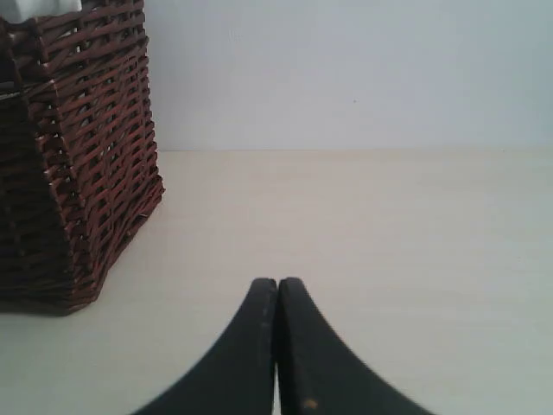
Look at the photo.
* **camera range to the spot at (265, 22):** 0.60 meters.
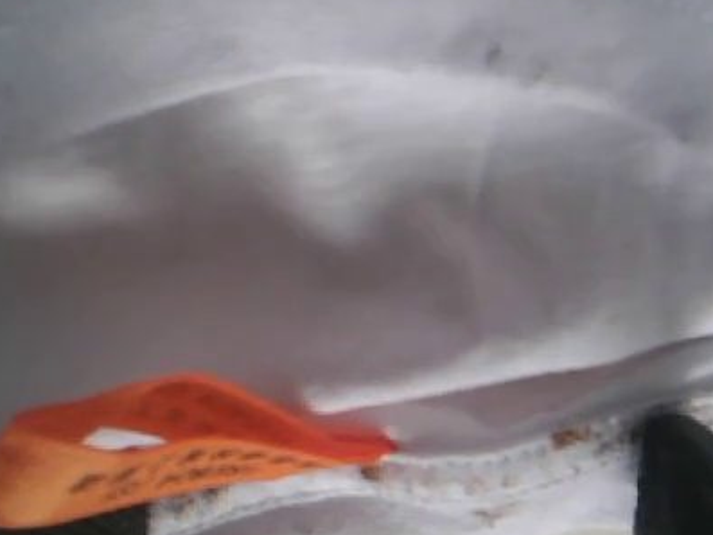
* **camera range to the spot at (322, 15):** 0.09 meters.
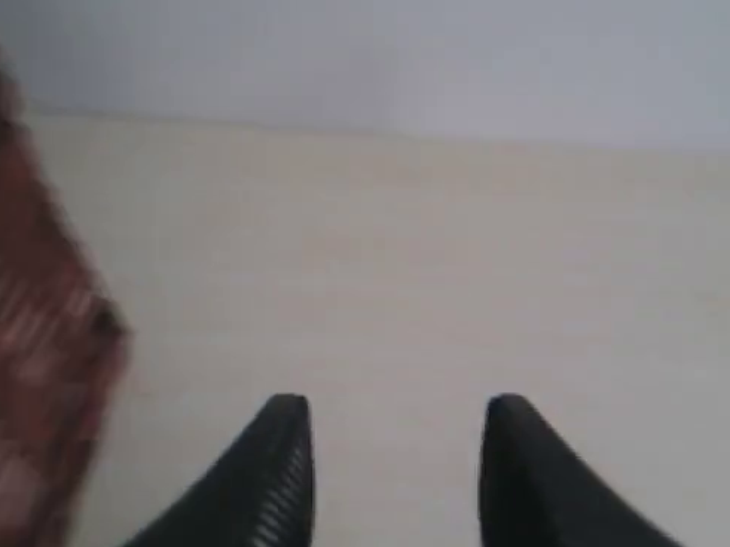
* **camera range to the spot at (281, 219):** 0.48 meters.
